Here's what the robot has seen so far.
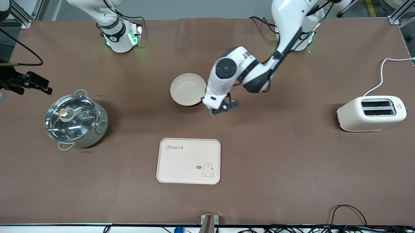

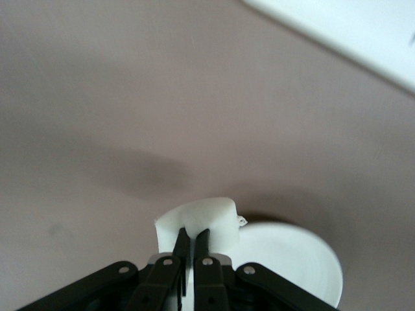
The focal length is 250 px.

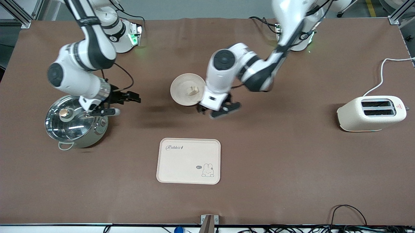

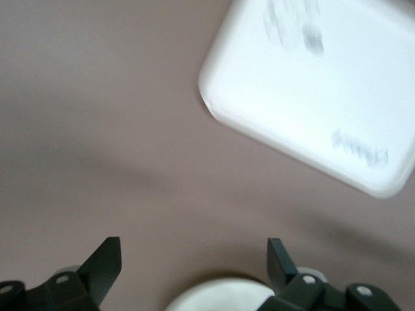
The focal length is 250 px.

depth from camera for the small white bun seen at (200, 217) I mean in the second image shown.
158 millimetres.
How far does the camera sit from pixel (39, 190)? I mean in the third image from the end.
265 millimetres.
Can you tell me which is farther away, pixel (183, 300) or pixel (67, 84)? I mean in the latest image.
Pixel (183, 300).
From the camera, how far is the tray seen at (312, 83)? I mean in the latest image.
316 millimetres.
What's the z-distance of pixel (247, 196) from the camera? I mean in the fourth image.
339 millimetres.
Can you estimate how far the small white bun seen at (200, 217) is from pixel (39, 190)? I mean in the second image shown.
204 millimetres.
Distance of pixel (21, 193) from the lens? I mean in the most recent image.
311 millimetres.
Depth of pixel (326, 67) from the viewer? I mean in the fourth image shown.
315 millimetres.
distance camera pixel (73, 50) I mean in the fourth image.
293 millimetres.
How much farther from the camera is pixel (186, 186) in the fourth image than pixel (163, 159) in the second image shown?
69 millimetres.
